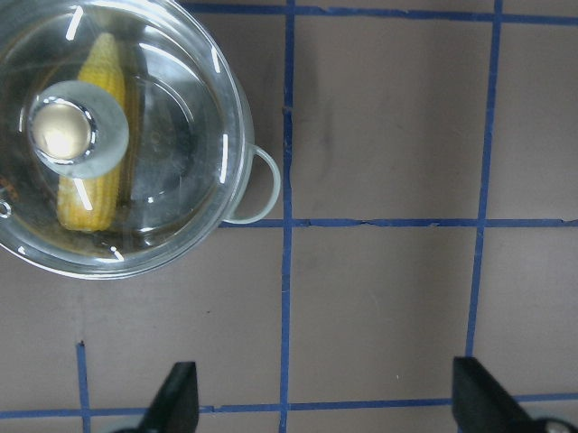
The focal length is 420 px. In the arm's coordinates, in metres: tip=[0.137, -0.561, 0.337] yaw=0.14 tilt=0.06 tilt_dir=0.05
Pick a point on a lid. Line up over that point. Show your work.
Lid: pixel (123, 148)
Spot straight below the gripper: (285, 237)
Offset right in the image: about -0.124 m
Offset up in the image: about 0.095 m
Image right, in the arm's axes = (cos(yaw), sin(yaw)) = (cos(0.14), sin(0.14)) = (0.990, 0.140)
Image up, in the arm's axes = (-sin(yaw), cos(yaw)) = (-0.140, 0.990)
Move = offset right * image right + offset up * image up = -0.124 * (0.990, 0.140) + 0.095 * (-0.140, 0.990) = (-0.136, 0.077) m
Target = tip + move = (0.137, -0.561) + (-0.136, 0.077) = (0.001, -0.484) m
Distance to move = sqrt((-0.136)^2 + 0.077^2) = 0.156 m
Lined up before moving (within 0.02 m)? 0.156 >= 0.02, so no
